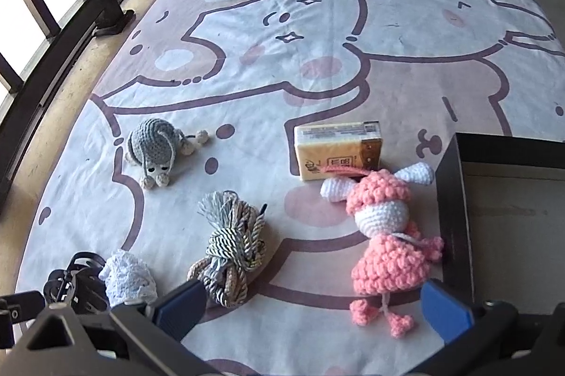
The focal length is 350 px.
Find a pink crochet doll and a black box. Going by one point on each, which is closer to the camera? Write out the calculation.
Pink crochet doll: pixel (396, 259), depth ≈ 25.3 cm
Black box: pixel (540, 226), depth ≈ 30.4 cm
Comparison: 25.3 < 30.4
Closer: pink crochet doll
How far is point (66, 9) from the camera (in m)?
0.48
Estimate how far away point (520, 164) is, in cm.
30.4
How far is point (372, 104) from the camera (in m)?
0.38
